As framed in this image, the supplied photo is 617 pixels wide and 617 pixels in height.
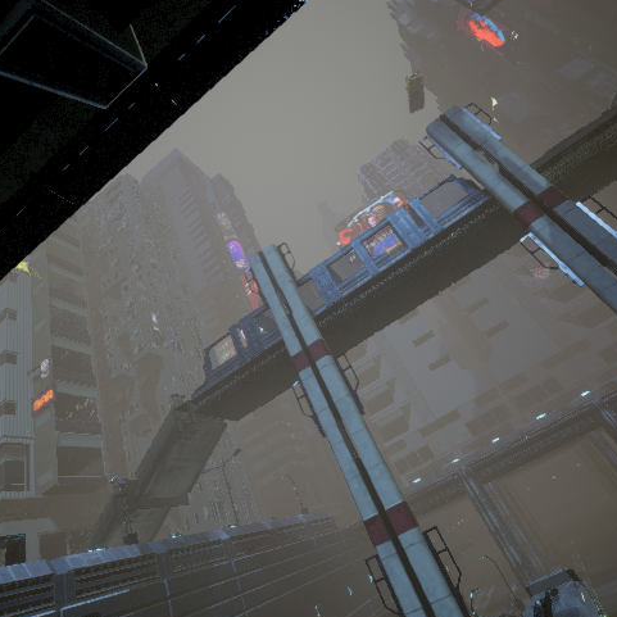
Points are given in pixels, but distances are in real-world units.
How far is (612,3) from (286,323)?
204 feet

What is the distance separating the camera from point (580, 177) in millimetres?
23132

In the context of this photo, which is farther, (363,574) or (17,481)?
(363,574)

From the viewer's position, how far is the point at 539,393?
77361 millimetres

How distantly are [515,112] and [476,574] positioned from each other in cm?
7902

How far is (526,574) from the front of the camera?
1498 inches

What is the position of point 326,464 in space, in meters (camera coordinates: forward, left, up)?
(82.00, -3.11, -30.19)

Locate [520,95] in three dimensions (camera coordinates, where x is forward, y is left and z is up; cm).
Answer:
(7009, -3554, 3625)

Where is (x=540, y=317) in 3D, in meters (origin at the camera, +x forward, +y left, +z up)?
(80.74, -43.46, -1.41)

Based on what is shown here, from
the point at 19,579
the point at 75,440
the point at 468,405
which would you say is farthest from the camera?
the point at 468,405

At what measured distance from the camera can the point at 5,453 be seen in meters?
38.1

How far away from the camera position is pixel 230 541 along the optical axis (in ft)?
93.9

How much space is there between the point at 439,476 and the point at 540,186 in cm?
4579

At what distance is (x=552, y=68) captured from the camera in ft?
199

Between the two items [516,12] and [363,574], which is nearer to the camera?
[363,574]

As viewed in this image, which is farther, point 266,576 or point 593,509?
point 593,509

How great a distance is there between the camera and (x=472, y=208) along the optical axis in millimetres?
23413

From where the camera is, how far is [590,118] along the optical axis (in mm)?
56502

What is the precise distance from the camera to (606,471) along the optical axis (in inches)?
2434

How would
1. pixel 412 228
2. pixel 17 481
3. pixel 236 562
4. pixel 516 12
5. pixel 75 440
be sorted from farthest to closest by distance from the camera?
pixel 516 12 → pixel 75 440 → pixel 17 481 → pixel 236 562 → pixel 412 228

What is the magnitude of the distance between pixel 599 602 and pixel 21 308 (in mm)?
65433

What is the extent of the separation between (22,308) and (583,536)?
8971 centimetres

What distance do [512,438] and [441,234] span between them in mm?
41159
